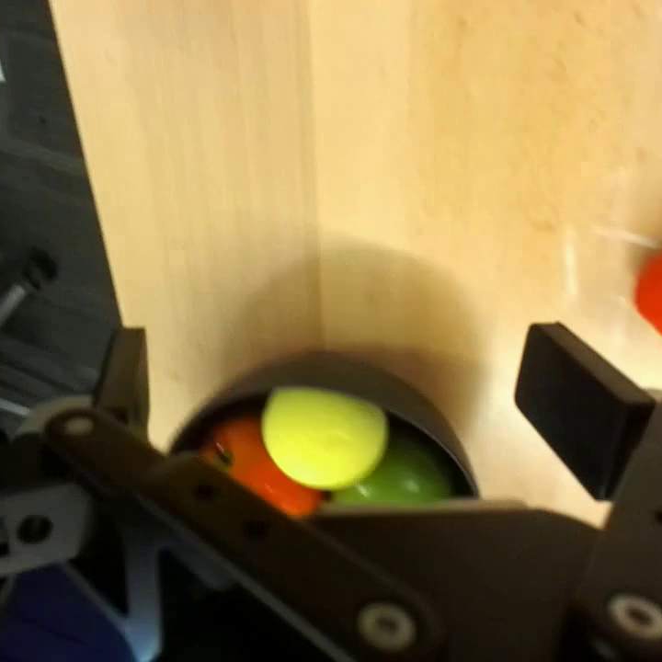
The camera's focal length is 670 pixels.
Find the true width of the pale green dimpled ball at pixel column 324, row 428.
~6.0 centimetres.

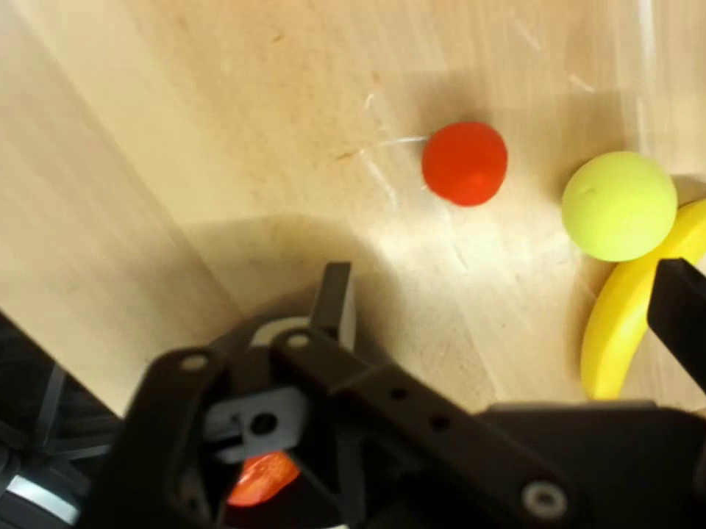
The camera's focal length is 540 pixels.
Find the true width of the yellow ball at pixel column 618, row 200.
~6.0 centimetres.

